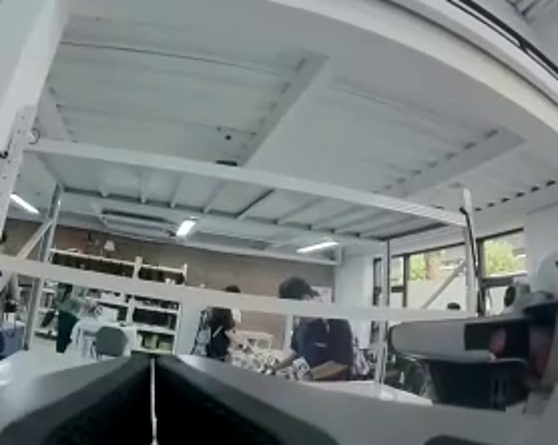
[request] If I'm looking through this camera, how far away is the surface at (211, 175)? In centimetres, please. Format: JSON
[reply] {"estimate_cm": 102.3}
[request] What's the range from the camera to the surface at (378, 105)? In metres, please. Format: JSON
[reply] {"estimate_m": 2.420}
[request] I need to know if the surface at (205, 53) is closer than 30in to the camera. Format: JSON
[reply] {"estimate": false}
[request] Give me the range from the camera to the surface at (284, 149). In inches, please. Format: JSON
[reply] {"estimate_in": 121.3}
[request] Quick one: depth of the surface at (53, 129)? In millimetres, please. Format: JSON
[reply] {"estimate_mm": 2276}
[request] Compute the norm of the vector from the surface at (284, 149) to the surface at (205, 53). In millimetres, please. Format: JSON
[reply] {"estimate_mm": 1429}
